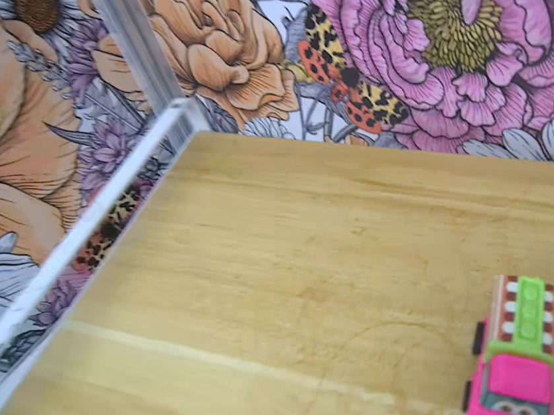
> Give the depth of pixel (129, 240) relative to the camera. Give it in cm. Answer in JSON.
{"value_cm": 27.1}
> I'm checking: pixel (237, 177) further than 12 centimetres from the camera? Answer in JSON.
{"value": true}
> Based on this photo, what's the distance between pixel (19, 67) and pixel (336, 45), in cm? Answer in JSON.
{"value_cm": 40.3}
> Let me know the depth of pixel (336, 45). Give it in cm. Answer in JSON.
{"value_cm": 52.5}
